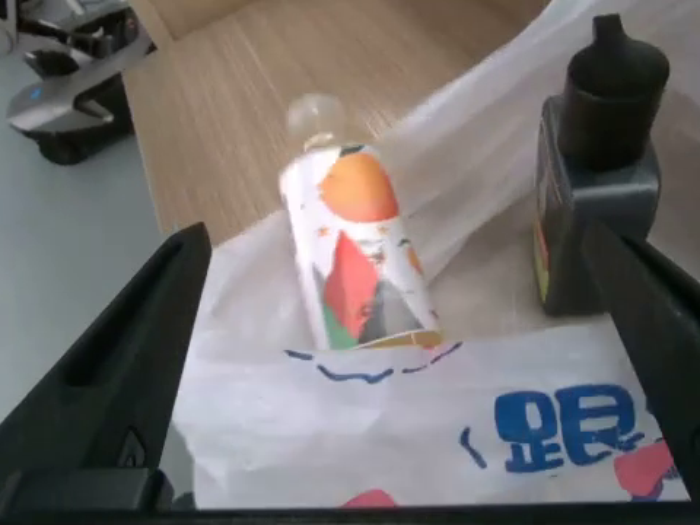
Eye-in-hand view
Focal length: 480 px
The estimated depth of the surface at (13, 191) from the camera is 157.7 cm.
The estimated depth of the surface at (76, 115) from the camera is 142.4 cm.
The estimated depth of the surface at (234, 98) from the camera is 40.2 cm.
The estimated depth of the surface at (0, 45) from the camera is 136.1 cm.
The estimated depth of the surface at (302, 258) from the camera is 22.8 cm.
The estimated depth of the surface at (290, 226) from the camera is 22.7 cm.
